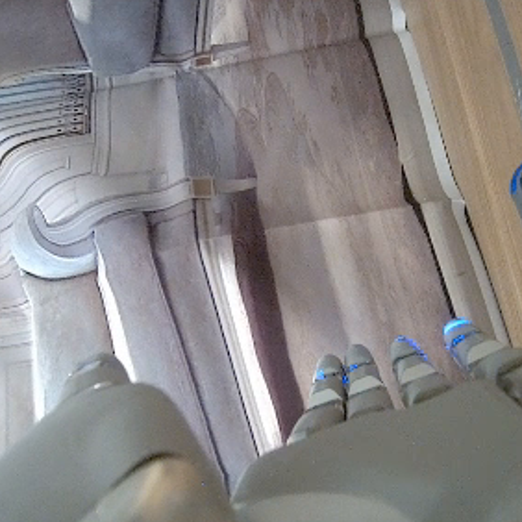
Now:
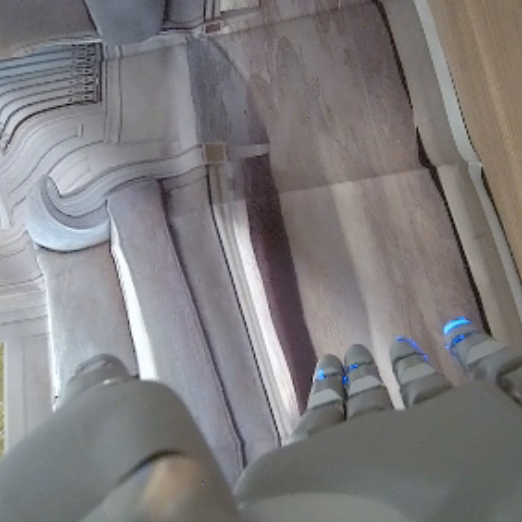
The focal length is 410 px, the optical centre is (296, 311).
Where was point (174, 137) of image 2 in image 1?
[162, 170]
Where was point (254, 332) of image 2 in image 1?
[238, 366]
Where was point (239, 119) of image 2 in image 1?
[227, 153]
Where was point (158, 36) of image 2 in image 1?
[148, 68]
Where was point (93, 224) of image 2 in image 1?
[79, 254]
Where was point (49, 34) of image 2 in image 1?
[39, 63]
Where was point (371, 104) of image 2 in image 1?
[357, 140]
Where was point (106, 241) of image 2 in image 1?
[92, 271]
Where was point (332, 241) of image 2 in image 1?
[317, 277]
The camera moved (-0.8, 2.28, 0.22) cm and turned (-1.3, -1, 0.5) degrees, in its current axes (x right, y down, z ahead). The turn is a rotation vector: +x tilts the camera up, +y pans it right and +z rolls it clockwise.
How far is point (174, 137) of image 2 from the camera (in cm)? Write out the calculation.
In image 1: (162, 170)
Lens distortion: small, but non-square pixels can throw off triangulation
Depth ≈ 45.7 cm
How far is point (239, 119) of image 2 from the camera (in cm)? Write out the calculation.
In image 1: (227, 153)
Lens distortion: small, but non-square pixels can throw off triangulation
Depth ≈ 46.2 cm
